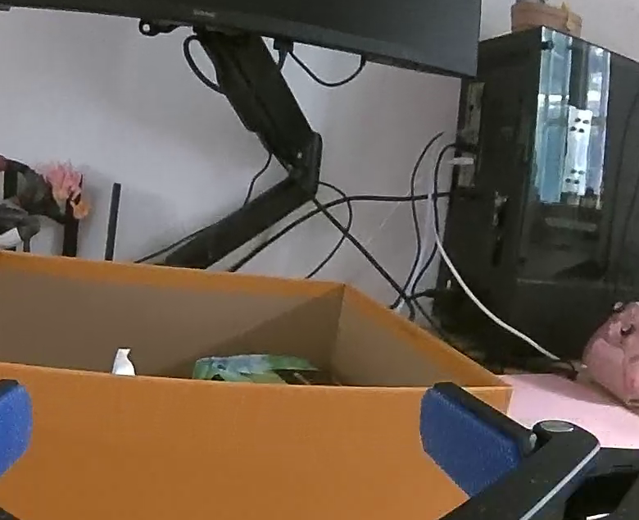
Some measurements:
1. Please tell me whether the surface at (255, 352) or the orange box at (184, 422) is farther from the camera.
It's the surface at (255, 352).
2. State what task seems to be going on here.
The gripper seems to be about to put something into the open box or take something out of it.
3. Estimate the distance between the camera and the surface at (543, 247). Measure in centimeters.
I'd say 76.4 cm.
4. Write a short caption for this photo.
Open box on a cluttered desk
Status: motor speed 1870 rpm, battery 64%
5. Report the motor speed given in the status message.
The motor speed is 1870 rpm.
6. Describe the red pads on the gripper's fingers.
The pads on the gripper's fingers are blue, not red.
